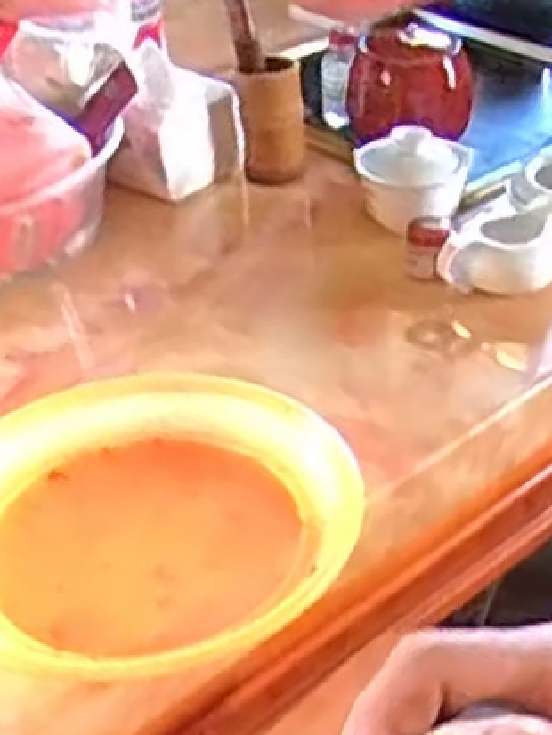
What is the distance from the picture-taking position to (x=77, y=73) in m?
0.91

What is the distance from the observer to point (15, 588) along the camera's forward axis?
0.63 meters

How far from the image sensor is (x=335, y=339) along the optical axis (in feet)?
2.63

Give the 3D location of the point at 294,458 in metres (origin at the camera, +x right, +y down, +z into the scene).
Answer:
(0.011, 0.051, 0.692)

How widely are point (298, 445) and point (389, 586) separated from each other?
0.383 feet

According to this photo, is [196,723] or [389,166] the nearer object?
[196,723]

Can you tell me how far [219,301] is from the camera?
85.6 cm

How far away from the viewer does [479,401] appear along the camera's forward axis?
750 mm

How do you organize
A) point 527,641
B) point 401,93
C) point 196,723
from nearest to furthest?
point 527,641, point 196,723, point 401,93

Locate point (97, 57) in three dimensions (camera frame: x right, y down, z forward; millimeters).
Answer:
(-133, -232, 918)

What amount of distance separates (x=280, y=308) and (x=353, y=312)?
5.0 cm

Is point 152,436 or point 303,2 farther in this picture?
point 303,2

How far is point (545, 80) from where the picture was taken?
123.5 centimetres

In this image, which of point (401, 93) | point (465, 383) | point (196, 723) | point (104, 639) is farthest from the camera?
point (401, 93)

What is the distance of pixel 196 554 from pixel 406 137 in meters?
0.39

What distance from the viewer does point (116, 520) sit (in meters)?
0.67

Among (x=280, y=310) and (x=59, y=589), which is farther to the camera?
(x=280, y=310)

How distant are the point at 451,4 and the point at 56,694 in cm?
98.5

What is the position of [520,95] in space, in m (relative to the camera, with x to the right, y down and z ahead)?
(0.252, -0.281, 1.232)

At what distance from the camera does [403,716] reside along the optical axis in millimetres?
293

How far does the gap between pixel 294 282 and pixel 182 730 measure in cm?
33.7

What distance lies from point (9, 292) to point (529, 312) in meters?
0.36

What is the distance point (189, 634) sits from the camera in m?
0.61
